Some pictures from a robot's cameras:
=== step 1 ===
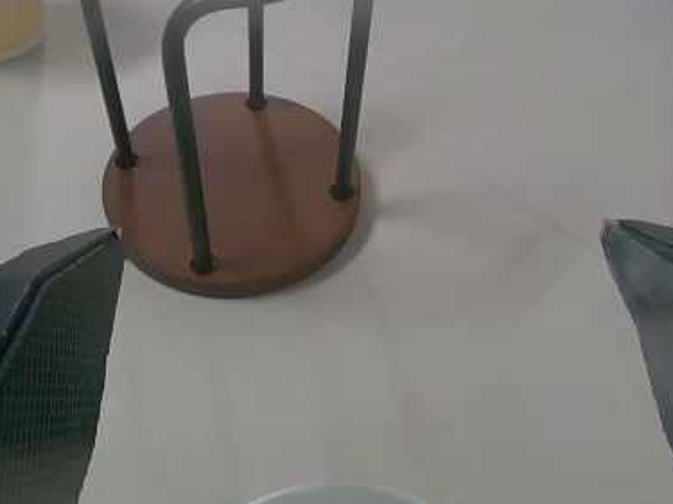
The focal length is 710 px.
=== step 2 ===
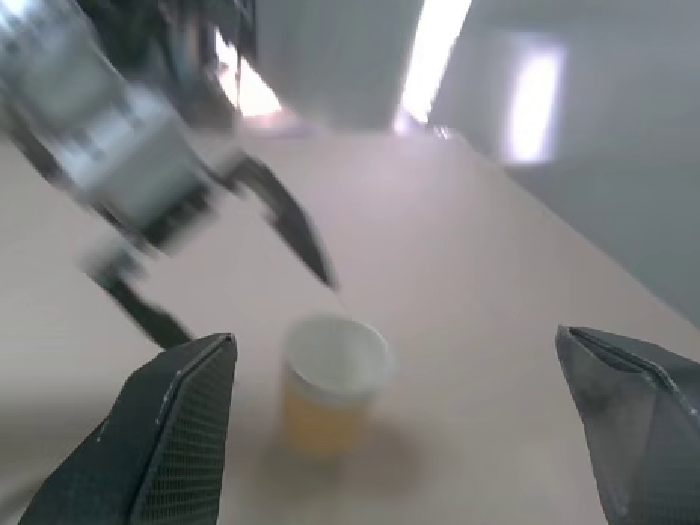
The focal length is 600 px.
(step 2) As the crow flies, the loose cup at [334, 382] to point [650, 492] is 31.3 cm.
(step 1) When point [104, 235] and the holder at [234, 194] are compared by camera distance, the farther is the holder at [234, 194].
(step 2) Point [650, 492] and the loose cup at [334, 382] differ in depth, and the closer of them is point [650, 492].
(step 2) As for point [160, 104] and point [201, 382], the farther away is point [160, 104].
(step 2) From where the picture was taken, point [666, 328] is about 71.9 cm away.
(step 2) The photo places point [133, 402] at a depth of 7.3 cm.
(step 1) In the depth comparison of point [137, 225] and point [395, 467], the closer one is point [395, 467].
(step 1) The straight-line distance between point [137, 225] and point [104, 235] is 18.4 cm.
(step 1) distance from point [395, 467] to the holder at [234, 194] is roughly 12.2 cm
